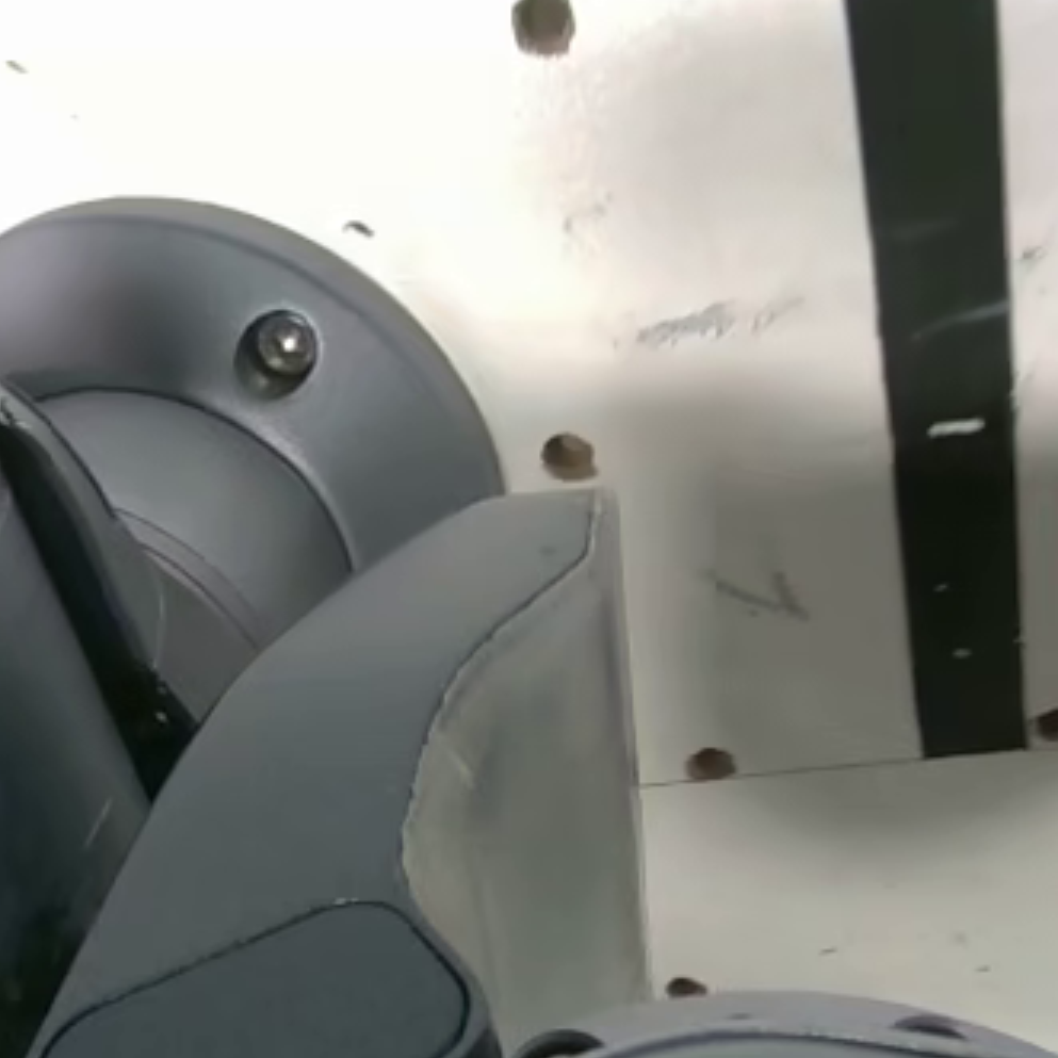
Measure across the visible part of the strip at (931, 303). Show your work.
Actual span ≈ 2.0 cm
Opposite edges: (876, 307), (1010, 298)
Span in the image = √((1010 − 876)² + (307 − 298)²) = 134 px
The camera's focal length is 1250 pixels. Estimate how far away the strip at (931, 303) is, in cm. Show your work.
Depth = focal length × actual span ÷ span in the image = 1250 × 2.0 ÷ 134 = 18.7 cm
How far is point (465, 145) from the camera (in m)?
0.181
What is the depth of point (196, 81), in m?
0.179
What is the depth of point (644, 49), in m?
0.172
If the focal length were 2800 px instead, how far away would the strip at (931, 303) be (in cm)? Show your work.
Depth = focal length × actual span ÷ span in the image = 2800 × 2.0 ÷ 134 = 41.8 cm
